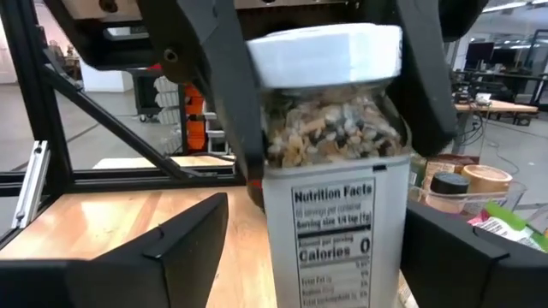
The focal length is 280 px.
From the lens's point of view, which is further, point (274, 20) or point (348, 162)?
point (274, 20)

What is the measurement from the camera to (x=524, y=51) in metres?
4.313

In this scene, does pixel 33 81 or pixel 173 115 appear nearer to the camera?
pixel 33 81

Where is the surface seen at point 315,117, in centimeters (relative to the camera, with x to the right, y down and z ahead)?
(1.0, -0.9, 6.8)

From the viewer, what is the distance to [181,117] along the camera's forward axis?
2.590 m

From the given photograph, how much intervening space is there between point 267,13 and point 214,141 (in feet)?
7.602

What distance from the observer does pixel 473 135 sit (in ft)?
9.077

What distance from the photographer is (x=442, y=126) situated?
0.230 ft

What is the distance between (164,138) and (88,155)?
29.26 inches

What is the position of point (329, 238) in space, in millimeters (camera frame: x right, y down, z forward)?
(15, 23, 76)

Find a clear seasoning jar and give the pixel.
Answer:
[332, 154]

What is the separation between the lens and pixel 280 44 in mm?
64

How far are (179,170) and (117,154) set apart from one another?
2643 millimetres

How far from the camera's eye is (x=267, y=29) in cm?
10.6

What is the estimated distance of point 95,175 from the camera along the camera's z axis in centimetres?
56.8

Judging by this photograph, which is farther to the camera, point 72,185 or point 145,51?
point 72,185

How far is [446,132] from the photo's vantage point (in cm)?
7.0

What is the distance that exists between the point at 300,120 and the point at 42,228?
53.3 centimetres

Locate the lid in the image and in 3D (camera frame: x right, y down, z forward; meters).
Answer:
(330, 58), at (0.012, -0.022, 0.063)
